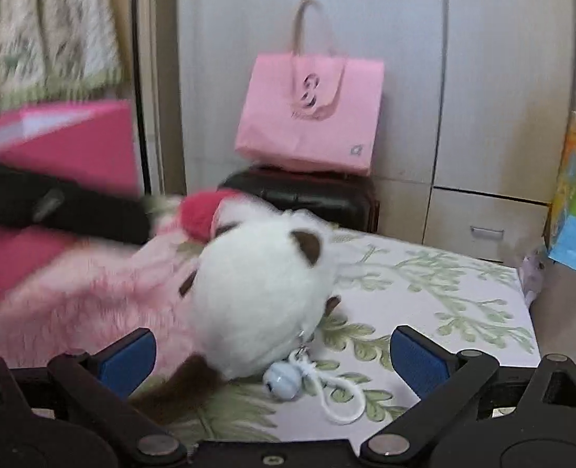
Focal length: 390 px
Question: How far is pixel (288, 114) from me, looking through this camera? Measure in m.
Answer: approximately 0.863 m

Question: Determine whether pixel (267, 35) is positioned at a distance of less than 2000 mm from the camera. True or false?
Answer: true

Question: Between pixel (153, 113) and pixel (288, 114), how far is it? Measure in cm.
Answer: approximately 58.8 cm

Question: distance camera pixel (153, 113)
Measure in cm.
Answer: approximately 121.5 cm

